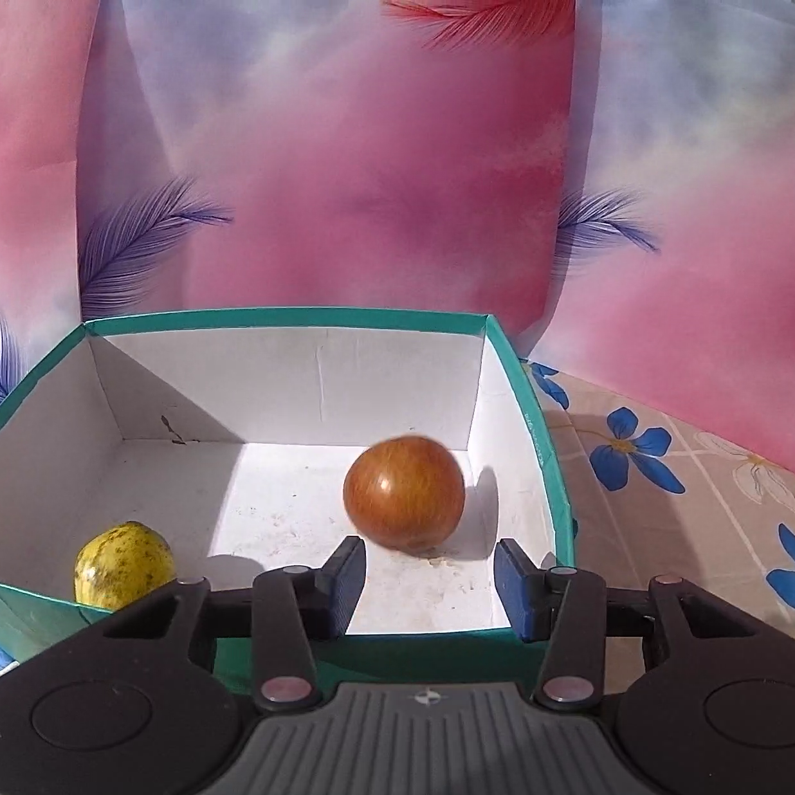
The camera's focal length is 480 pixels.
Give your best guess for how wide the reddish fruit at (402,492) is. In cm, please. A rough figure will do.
Approximately 7 cm
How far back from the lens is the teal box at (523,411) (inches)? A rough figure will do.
Approximately 9 in
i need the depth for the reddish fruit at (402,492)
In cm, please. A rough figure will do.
Approximately 24 cm
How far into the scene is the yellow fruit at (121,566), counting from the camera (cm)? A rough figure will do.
Approximately 19 cm
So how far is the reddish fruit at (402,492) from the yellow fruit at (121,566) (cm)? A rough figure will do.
Approximately 15 cm
